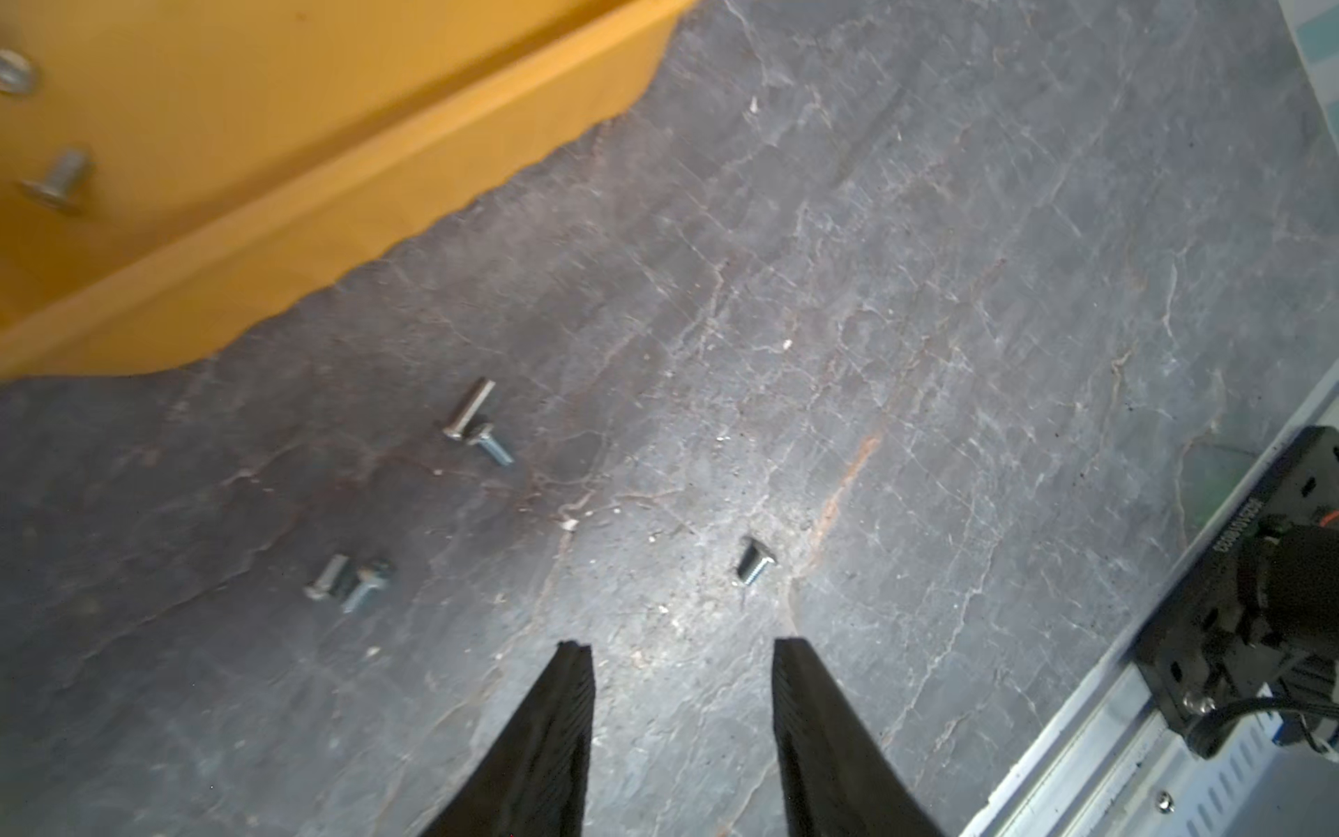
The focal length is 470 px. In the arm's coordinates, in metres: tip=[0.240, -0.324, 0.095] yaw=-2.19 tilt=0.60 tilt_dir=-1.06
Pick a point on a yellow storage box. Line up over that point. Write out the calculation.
Yellow storage box: at (286, 132)
Going straight down, the gripper lands at: (613, 567)
Offset right in the image ≈ -0.106 m
Offset up in the image ≈ 0.137 m
Image right, in the arm's axes = (cos(yaw), sin(yaw)) = (cos(-2.19), sin(-2.19)) = (-0.580, -0.814)
Image up, in the arm's axes = (-sin(yaw), cos(yaw)) = (0.814, -0.580)
Move = offset right × image right + offset up × image up = -0.106 × (-0.580, -0.814) + 0.137 × (0.814, -0.580) = (0.173, 0.007) m
New position = tip + move = (0.240, -0.324) + (0.173, 0.007) = (0.413, -0.317) m
Length of the move = √(0.173² + 0.007²) = 0.173 m
Already lined up (within 0.02 m)? 0.173 ≥ 0.02, so no
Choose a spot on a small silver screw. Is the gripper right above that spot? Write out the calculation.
Small silver screw: at (374, 577)
Going straight down, the gripper lands at: (613, 567)
Offset right in the image ≈ -0.078 m
Offset up in the image ≈ 0.004 m
Image right, in the arm's axes = (cos(yaw), sin(yaw)) = (cos(-2.19), sin(-2.19)) = (-0.580, -0.814)
Image up, in the arm's axes = (-sin(yaw), cos(yaw)) = (0.814, -0.580)
Move = offset right × image right + offset up × image up = -0.078 × (-0.580, -0.814) + 0.004 × (0.814, -0.580) = (0.048, 0.061) m
New position = tip + move = (0.240, -0.324) + (0.048, 0.061) = (0.288, -0.263) m
Length of the move = √(0.048² + 0.061²) = 0.078 m
Lined up (within 0.02 m)? 0.078 ≥ 0.02, so no
